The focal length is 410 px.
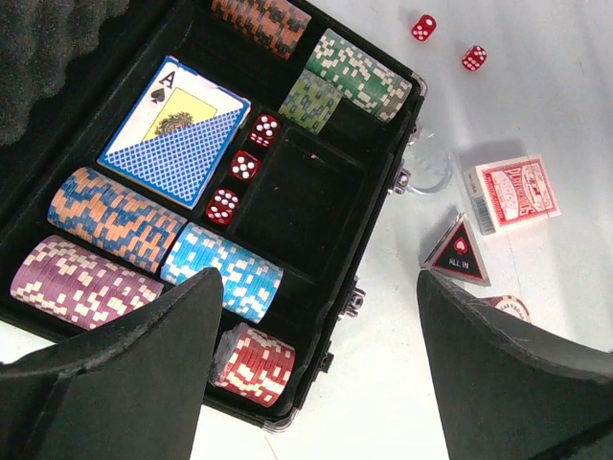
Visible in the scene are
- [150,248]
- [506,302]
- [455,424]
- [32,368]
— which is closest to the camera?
[32,368]

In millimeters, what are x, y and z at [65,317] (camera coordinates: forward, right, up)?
(229, -132, -48)

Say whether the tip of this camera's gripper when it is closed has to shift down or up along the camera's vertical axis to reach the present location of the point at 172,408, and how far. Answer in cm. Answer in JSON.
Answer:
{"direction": "down", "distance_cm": 2.6}

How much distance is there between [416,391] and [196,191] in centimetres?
23.1

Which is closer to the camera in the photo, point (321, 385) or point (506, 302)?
point (321, 385)

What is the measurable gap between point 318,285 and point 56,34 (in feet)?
0.713

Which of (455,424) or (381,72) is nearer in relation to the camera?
(455,424)

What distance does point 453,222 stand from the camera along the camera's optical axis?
0.375 m

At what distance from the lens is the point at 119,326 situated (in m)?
0.094

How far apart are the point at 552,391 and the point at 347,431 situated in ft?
0.899

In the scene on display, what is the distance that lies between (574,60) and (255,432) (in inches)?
21.40

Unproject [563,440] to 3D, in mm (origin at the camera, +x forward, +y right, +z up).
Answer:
(59, 38, -31)

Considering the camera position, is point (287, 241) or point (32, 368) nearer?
point (32, 368)

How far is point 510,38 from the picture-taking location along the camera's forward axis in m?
0.457

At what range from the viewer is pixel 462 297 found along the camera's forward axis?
0.109 m

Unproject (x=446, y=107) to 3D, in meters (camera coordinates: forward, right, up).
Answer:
(0.402, 0.139, 0.121)

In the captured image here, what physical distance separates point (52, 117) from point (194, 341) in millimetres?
200

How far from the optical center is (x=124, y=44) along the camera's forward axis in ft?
0.880

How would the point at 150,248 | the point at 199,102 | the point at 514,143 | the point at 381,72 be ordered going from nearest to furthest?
the point at 150,248
the point at 199,102
the point at 381,72
the point at 514,143

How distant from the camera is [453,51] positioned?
0.422 m

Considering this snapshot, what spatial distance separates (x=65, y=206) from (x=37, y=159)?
0.033 m

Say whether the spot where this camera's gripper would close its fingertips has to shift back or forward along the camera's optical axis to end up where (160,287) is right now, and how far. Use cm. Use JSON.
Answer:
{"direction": "forward", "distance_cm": 9.9}

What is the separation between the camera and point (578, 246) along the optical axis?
1.397 ft

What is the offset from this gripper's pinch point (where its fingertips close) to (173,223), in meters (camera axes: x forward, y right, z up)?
(0.100, -0.083, 0.022)

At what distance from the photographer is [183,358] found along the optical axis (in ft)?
0.361

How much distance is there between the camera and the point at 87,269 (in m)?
0.230

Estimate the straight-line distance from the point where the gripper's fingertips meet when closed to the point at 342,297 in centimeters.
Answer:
13.5
